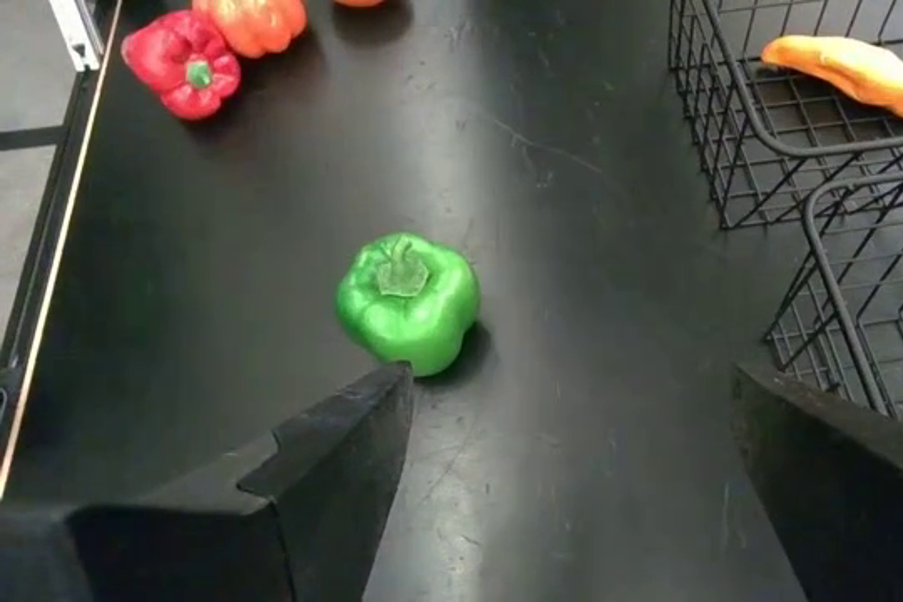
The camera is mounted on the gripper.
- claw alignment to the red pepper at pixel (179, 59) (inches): 10.7 to the left, 3.3 up
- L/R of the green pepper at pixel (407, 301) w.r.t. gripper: left
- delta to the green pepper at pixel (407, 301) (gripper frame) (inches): 3.0 to the left, 1.7 down, 6.6 forward
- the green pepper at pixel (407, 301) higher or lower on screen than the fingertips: higher
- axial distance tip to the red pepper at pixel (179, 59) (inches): 13.3
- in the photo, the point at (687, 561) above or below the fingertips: below
